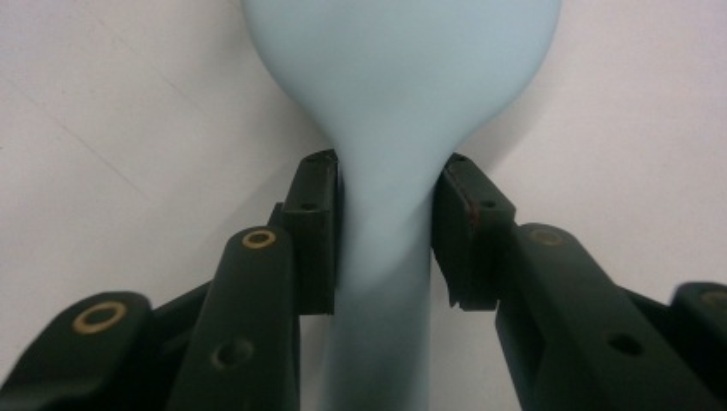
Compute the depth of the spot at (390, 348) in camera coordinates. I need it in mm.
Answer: approx. 89 millimetres
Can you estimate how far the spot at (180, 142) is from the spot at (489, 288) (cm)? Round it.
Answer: approx. 9 centimetres
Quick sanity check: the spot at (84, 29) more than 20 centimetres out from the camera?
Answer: nope
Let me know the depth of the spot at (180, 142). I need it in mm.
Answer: approx. 109 millimetres
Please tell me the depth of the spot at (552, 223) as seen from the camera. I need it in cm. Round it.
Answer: approx. 11 centimetres
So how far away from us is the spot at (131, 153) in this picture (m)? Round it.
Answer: approx. 0.11 metres
